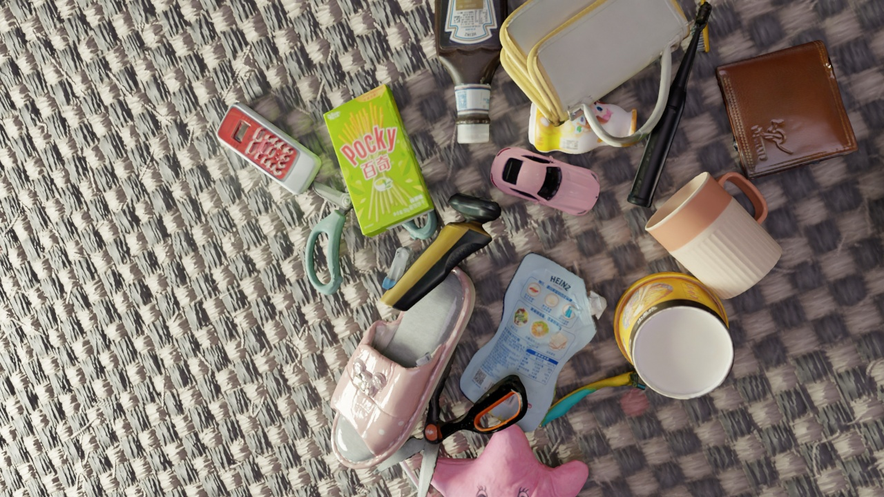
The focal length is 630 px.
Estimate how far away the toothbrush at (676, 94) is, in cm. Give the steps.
Edges: (708, 2), (637, 205)
True size parallel to the image plane: about 22.4 cm
Size in pixels = sqrt((708 - 637)^2 + (205 - 2)^2) = 215 px
Depth = focal length * true size / size in pixels = 630 * 22.4 / 215 = 65.6 cm
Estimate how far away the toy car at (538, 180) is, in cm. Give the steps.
Edges: (492, 162), (598, 197)
True size parallel to the image plane: about 12.3 cm
Size in pixels = sqrt((598 - 492)^2 + (197 - 162)^2) = 112 px
Depth = focal length * true size / size in pixels = 630 * 12.3 / 112 = 69.2 cm
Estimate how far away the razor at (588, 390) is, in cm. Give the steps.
Edges: (539, 424), (645, 385)
True size parallel to the image plane: about 12.9 cm
Size in pixels = sqrt((645 - 539)^2 + (424 - 385)^2) = 113 px
Depth = focal length * true size / size in pixels = 630 * 12.9 / 113 = 71.9 cm
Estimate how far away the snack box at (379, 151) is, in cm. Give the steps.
Edges: (354, 98), (401, 225)
True size parallel to the image plane: about 15.5 cm
Size in pixels = sqrt((401 - 354)^2 + (225 - 98)^2) = 135 px
Depth = focal length * true size / size in pixels = 630 * 15.5 / 135 = 72.3 cm
